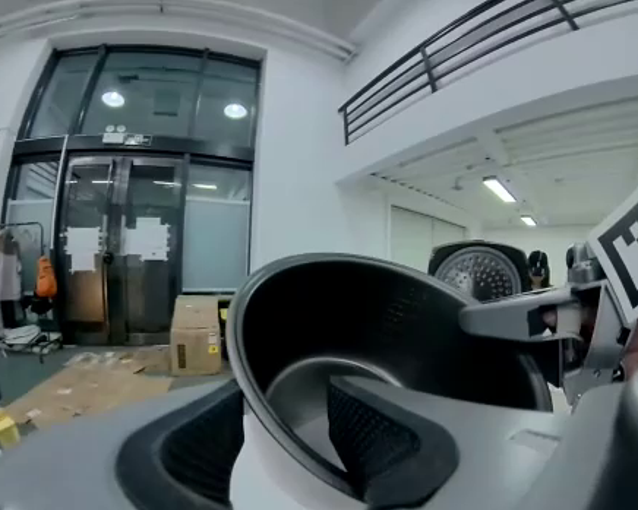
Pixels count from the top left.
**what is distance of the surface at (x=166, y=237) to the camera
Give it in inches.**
89.7 inches

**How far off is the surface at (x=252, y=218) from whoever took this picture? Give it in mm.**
2787 millimeters

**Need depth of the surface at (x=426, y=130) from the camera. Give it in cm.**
193.4 centimeters

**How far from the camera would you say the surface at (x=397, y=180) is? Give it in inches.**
146.2 inches

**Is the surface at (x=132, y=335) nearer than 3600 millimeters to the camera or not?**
yes

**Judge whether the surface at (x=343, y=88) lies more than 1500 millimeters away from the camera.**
yes

